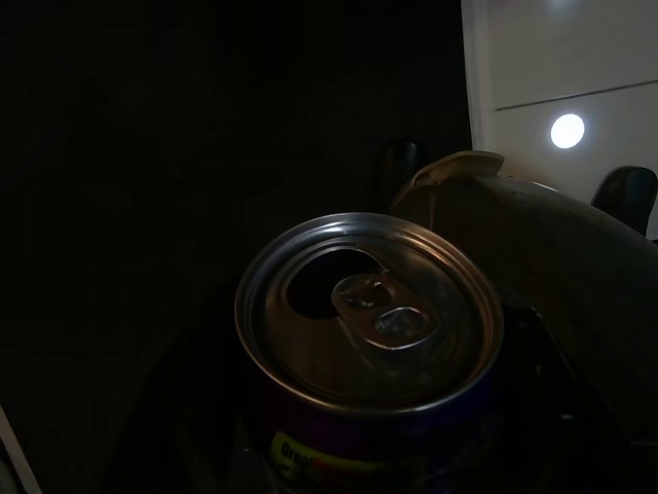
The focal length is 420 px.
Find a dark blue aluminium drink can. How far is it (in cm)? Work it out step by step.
Pixel: (368, 321)
Edge pixels: (248, 353), (498, 353)
Size in pixels = 498 - 248 = 250 px
Physical size: about 4.2 cm
Depth = focal length * physical size / size in pixels = 420 * 4.2 / 250 = 7.1 cm
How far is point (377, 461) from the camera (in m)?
0.065
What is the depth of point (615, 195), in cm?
53.3
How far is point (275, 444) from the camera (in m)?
0.068
